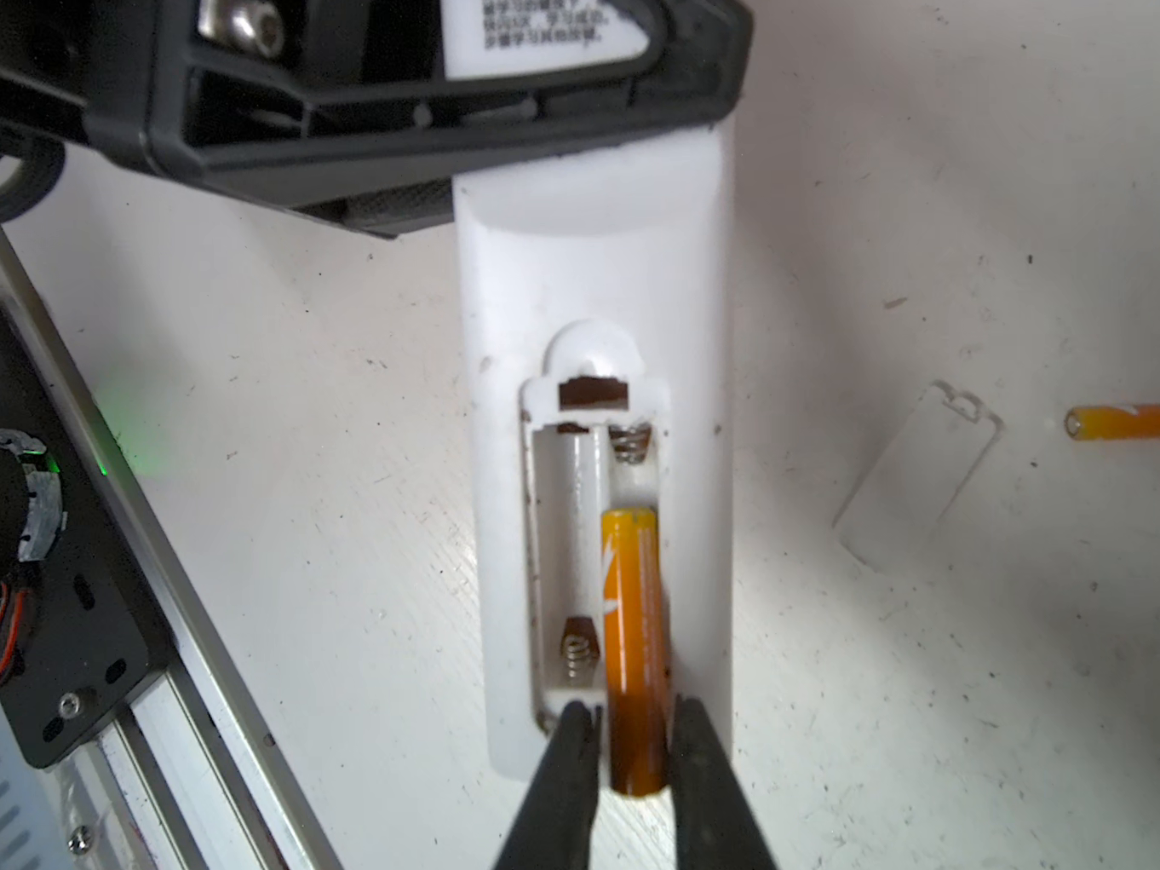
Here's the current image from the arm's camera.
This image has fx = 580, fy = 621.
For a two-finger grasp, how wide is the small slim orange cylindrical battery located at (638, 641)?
1 cm.

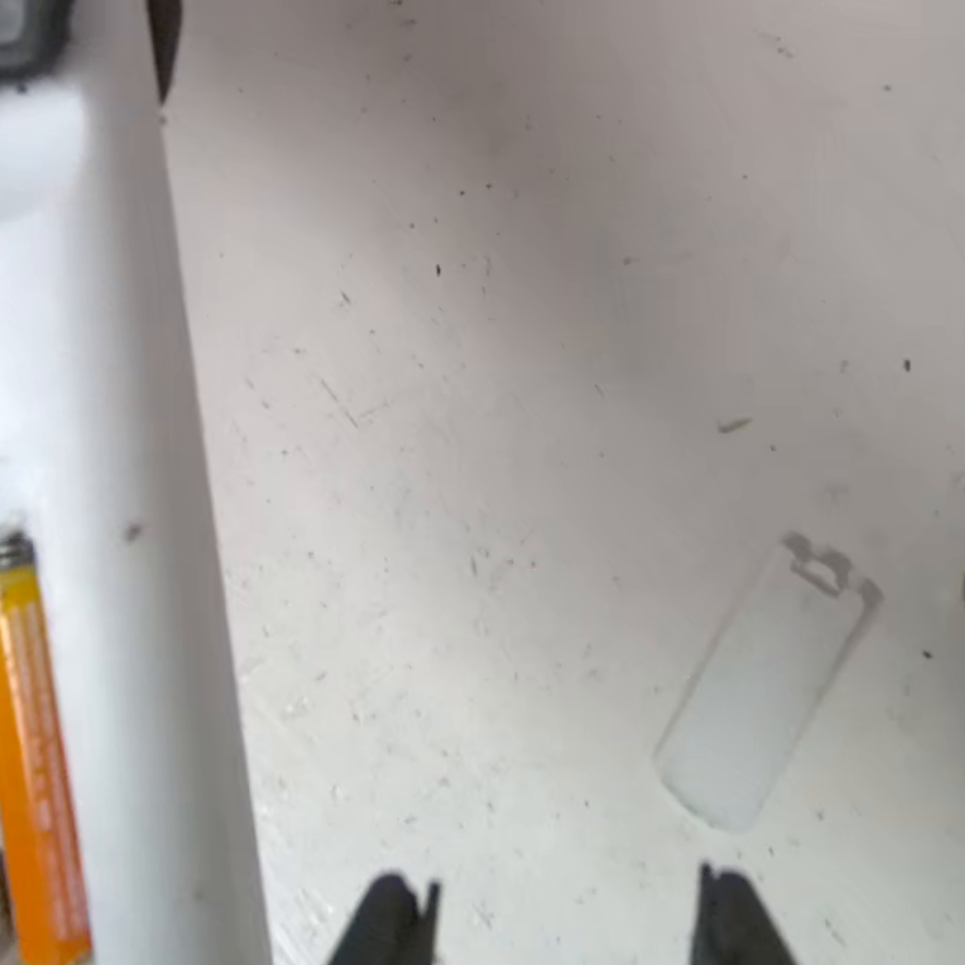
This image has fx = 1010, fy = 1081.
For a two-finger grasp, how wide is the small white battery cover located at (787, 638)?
3 cm.

